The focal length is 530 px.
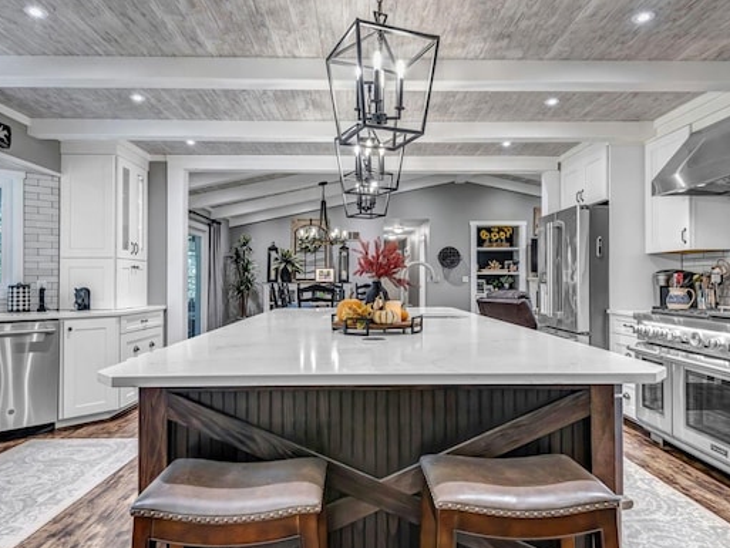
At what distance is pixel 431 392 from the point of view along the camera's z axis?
161 centimetres

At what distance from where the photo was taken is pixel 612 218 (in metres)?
4.85

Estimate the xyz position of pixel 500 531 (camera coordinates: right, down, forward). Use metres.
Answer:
(0.30, 0.58, 1.18)

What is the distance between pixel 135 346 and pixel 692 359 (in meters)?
4.49

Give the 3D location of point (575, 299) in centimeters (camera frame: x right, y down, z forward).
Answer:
(195, 24, 491)

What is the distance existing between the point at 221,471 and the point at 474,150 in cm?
502

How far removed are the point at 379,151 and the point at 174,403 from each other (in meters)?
1.65

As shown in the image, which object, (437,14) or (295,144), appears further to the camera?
(295,144)

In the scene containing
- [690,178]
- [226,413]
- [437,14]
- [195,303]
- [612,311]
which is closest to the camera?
[226,413]

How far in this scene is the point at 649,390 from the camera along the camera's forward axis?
3834 millimetres

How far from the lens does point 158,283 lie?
5799 mm

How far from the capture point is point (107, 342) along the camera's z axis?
177 inches

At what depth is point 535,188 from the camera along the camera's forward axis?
9368 millimetres

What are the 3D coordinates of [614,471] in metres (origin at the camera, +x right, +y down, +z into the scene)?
(0.73, 0.58, 1.56)

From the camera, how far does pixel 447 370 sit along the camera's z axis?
1385mm

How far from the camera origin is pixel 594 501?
120 cm

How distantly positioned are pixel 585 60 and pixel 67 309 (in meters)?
4.69

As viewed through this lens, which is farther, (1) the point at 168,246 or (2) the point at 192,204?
(2) the point at 192,204

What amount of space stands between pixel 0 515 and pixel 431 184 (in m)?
8.30

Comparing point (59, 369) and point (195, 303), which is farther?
point (195, 303)

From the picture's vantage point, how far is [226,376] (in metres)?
1.36

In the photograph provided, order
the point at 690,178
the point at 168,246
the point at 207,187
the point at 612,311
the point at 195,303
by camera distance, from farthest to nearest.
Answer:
the point at 195,303 > the point at 207,187 > the point at 168,246 > the point at 612,311 > the point at 690,178

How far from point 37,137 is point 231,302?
6400mm
